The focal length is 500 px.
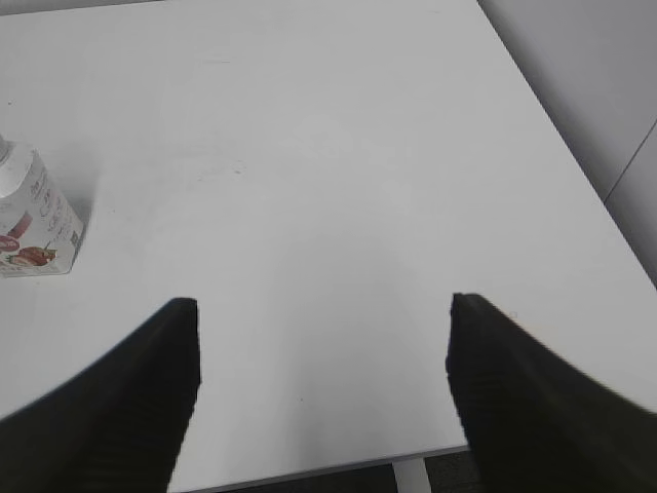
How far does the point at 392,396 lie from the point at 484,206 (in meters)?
0.20

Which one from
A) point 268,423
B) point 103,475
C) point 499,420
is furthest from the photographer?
point 268,423

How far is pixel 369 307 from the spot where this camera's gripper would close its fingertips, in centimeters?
30.0

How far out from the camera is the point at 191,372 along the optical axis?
0.11m

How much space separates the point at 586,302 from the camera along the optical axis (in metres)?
0.41

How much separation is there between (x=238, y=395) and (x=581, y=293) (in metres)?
0.29

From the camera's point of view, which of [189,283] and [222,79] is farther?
[222,79]

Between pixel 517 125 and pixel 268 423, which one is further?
pixel 517 125

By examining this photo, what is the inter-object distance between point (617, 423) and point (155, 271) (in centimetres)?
41.9

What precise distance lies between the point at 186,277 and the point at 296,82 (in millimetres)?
284

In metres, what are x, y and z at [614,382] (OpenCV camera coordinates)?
(0.209, 0.114, 0.375)

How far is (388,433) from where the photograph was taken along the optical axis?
0.36 meters

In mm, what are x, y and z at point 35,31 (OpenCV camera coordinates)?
(-397, -265, 682)

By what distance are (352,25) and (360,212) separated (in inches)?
12.55

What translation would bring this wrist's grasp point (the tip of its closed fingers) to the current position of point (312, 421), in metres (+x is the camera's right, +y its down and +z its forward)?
(-0.012, 0.113, 0.242)

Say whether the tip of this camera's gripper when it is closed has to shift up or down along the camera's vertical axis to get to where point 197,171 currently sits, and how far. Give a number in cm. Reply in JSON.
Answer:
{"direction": "up", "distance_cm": 8.4}

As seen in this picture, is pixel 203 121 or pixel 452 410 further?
pixel 203 121

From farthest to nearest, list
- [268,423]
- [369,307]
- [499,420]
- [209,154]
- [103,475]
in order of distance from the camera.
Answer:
[209,154] → [369,307] → [268,423] → [499,420] → [103,475]

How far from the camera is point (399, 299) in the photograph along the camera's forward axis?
42.1 centimetres

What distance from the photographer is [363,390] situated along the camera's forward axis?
0.38m

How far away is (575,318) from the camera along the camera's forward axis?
1.335 feet

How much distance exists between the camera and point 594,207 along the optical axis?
475 millimetres

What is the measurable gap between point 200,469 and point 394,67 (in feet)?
1.57

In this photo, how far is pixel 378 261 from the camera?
1.458 feet

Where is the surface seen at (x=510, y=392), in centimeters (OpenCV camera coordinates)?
(3.1, 2.9, 8.8)

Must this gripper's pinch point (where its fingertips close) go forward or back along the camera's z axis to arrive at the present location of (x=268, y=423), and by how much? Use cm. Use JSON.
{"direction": "forward", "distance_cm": 24.2}

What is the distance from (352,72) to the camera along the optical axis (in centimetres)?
61.0
